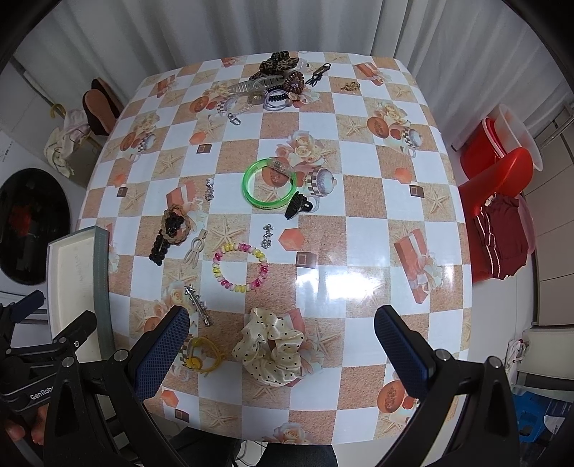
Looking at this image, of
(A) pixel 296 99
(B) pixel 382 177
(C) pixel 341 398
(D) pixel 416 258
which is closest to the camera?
(C) pixel 341 398

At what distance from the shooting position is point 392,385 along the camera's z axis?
0.750 ft

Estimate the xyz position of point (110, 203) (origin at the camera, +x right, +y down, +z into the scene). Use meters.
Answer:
(-0.324, -0.079, 0.321)

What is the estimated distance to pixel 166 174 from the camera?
1.067 feet

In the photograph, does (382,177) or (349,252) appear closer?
(349,252)

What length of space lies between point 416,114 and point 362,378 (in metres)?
0.47

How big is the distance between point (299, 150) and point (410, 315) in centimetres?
29.0

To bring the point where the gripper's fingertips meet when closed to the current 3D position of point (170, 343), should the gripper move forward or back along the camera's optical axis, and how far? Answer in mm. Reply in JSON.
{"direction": "back", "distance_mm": 42}

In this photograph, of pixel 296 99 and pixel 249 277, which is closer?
pixel 249 277

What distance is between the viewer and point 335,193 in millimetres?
296

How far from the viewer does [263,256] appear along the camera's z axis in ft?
0.93

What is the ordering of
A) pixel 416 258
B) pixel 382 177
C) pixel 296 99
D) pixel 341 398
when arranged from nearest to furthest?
1. pixel 341 398
2. pixel 416 258
3. pixel 382 177
4. pixel 296 99

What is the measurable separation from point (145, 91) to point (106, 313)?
21.49 inches

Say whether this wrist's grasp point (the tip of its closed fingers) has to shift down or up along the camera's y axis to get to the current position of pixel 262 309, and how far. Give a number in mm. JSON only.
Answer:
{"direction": "down", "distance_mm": 40}

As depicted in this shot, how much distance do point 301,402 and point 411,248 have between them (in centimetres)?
25.6

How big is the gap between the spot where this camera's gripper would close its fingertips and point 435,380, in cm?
9.4

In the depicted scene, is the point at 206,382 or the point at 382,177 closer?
the point at 206,382

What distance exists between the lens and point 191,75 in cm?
39.9

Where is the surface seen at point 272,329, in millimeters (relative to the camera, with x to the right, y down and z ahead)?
(-10, 90, 223)

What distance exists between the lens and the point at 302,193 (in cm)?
30.0

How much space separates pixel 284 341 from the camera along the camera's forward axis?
0.726 ft

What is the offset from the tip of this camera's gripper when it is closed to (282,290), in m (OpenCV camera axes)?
(0.000, 0.020, 0.143)

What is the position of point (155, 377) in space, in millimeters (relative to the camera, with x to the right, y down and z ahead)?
(-52, 55, 68)

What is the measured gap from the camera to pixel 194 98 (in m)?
0.37

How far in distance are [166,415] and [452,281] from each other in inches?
18.90

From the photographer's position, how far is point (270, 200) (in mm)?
300

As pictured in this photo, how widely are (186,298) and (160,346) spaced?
215mm
